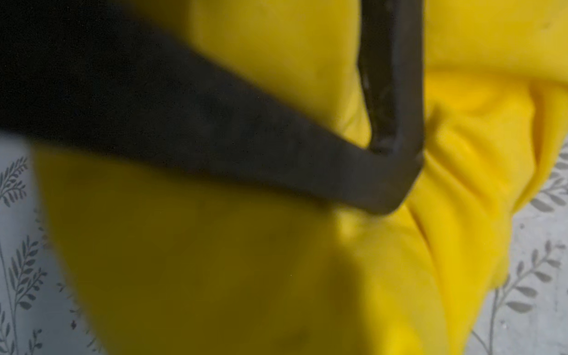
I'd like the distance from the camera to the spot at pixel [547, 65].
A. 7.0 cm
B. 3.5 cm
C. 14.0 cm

A.

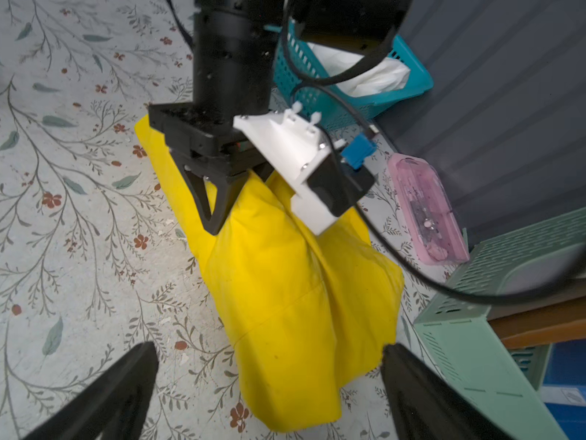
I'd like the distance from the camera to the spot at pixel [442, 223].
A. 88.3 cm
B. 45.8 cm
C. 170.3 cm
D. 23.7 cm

B.

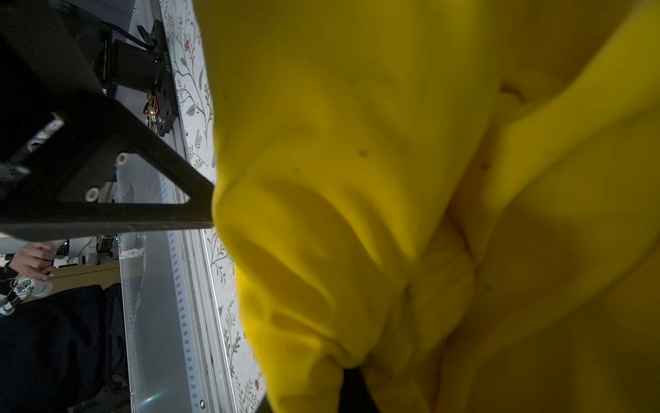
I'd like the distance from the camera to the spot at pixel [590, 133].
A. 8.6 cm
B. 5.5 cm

B.

